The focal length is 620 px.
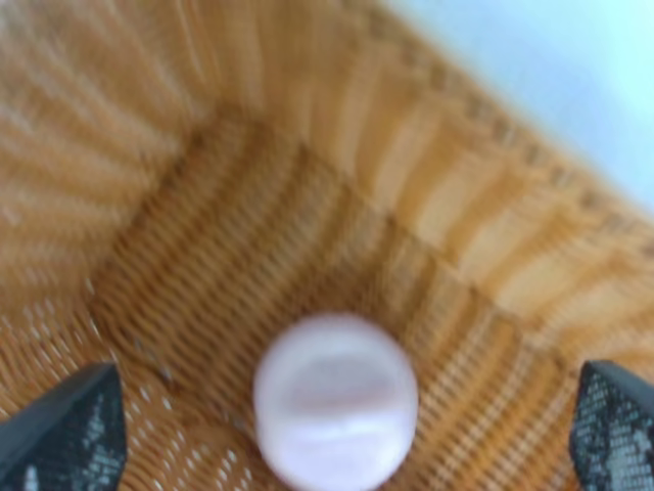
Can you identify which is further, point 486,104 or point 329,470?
point 329,470

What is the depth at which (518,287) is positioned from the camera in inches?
9.87

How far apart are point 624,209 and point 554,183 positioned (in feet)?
0.068

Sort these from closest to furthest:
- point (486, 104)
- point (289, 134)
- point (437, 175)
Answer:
point (486, 104), point (437, 175), point (289, 134)

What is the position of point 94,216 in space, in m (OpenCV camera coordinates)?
(-0.095, -0.012, 0.254)

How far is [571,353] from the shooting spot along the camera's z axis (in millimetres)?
266

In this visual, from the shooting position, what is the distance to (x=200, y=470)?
0.830ft

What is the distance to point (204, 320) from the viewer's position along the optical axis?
10.66 inches

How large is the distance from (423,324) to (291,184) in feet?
0.274

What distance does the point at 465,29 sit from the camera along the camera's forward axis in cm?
27.0

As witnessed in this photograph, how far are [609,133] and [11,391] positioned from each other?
266 millimetres

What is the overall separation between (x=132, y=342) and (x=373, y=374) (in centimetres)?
10.5

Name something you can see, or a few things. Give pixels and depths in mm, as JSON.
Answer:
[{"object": "peach", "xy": [336, 402], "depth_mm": 244}, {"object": "weave", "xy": [236, 235], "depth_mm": 270}]

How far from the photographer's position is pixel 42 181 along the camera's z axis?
8.74 inches

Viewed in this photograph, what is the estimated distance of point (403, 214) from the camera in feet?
0.858

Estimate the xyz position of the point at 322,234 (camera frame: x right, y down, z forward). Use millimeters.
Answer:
(-3, -5, 269)

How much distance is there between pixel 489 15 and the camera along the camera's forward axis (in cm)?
27.1
